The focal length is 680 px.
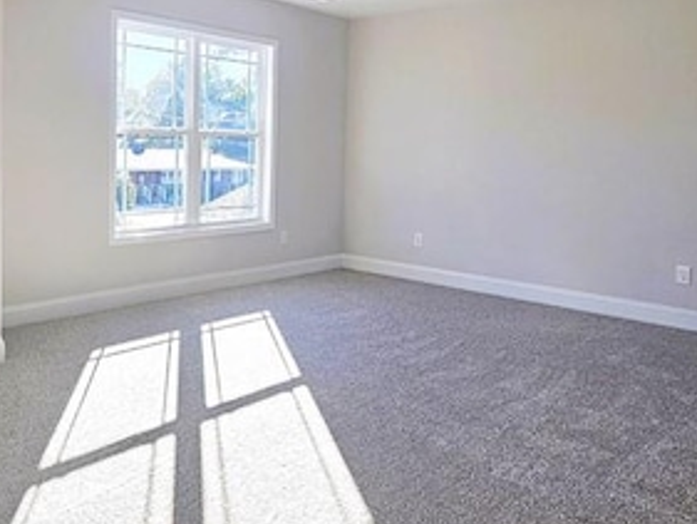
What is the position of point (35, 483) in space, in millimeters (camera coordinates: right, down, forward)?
(-1102, 763, 2350)

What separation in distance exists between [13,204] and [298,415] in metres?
2.38

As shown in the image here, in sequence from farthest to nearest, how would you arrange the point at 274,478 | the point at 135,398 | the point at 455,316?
the point at 455,316 > the point at 135,398 > the point at 274,478

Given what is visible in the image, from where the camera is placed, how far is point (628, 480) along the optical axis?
2.80m

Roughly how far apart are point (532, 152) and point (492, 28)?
3.61 feet

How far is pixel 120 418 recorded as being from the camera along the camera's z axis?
2.93 metres

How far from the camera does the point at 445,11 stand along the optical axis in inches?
234

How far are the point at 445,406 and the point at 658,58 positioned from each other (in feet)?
10.6

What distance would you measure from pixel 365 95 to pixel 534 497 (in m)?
4.64

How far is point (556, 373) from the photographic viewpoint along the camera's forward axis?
3980mm

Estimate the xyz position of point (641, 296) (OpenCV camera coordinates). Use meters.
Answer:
(2.05, 0.20, 5.36)

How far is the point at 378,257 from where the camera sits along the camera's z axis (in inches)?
263

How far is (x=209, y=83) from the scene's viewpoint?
5348 millimetres

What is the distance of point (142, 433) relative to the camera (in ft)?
9.20

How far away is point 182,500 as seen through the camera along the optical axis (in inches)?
92.3

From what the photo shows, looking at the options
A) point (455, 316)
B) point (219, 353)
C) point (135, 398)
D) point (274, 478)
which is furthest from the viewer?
point (455, 316)

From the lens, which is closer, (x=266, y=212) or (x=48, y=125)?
(x=48, y=125)

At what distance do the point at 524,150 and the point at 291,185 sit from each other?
6.61 ft

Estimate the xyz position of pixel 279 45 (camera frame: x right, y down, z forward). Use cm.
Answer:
(-64, -194, 584)

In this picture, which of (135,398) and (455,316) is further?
(455,316)

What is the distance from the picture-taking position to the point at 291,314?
489 cm

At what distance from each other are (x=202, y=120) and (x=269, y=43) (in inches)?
39.9

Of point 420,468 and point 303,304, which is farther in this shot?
point 303,304
